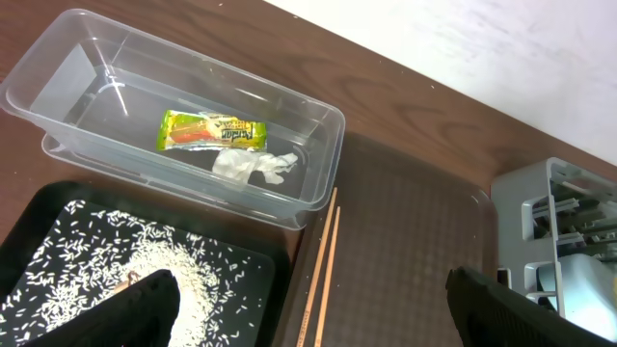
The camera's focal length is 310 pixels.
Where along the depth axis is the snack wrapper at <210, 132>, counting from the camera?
It's about 41.1 cm away.
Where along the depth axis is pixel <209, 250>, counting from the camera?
It's about 37.2 cm away.
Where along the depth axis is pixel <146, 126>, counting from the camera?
It's about 40.2 cm away.
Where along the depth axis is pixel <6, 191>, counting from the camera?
It's about 33.4 cm away.
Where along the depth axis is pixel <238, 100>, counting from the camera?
It's about 41.2 cm away.
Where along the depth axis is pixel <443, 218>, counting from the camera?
It's about 48.9 cm away.
